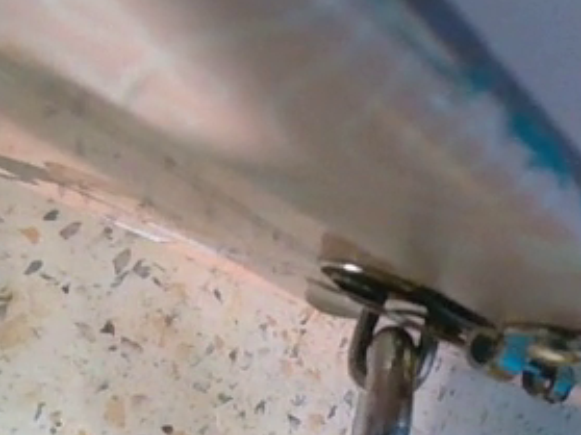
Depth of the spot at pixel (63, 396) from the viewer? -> I'd estimate 4.6 in.
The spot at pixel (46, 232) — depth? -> Roughly 4.4 in.
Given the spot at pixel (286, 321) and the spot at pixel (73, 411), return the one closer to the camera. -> The spot at pixel (73, 411) is closer to the camera.
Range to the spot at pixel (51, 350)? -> Estimated at 4.5 in.
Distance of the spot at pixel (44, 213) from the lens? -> Somewhere near 4.4 in.
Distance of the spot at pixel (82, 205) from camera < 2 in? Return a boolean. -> false
